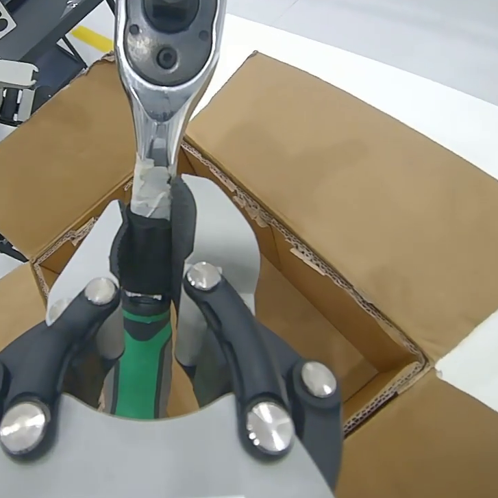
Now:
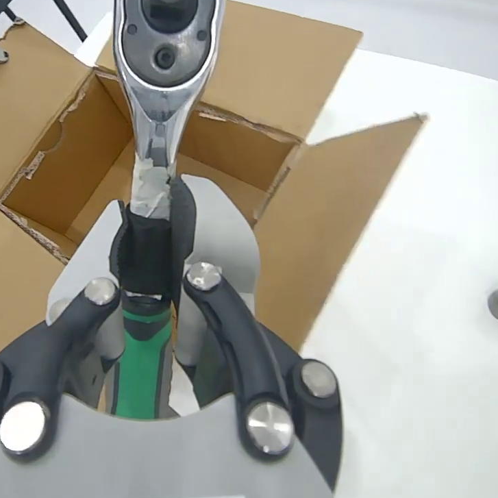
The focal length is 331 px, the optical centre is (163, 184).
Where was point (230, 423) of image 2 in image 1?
on the gripper
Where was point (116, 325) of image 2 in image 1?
on the gripper
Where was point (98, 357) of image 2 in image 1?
on the gripper
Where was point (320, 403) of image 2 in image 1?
on the gripper
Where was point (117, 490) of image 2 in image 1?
on the gripper
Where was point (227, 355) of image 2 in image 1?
on the gripper
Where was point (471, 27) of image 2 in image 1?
out of view
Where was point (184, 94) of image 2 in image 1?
moved
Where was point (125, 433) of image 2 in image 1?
on the gripper
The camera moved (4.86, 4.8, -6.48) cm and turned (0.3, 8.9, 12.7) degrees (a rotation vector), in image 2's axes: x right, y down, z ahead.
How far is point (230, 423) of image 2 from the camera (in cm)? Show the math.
Match in image 1: it moves with the camera, so can't triangulate
Depth by eye ~ 5.8 cm
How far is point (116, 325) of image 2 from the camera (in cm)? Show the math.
Match in image 1: it moves with the camera, so can't triangulate
Depth by eye ~ 8.1 cm
